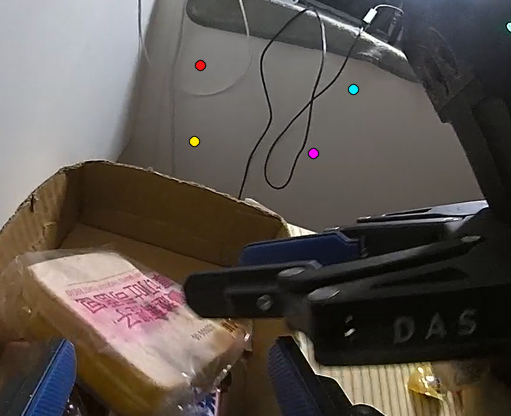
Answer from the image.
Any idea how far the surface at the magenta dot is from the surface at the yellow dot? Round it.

22 centimetres

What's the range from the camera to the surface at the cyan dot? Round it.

61 centimetres

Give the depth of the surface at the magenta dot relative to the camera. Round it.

68 centimetres

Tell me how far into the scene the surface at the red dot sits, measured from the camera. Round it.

59 centimetres

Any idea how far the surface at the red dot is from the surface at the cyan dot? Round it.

26 centimetres

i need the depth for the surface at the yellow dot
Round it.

67 centimetres

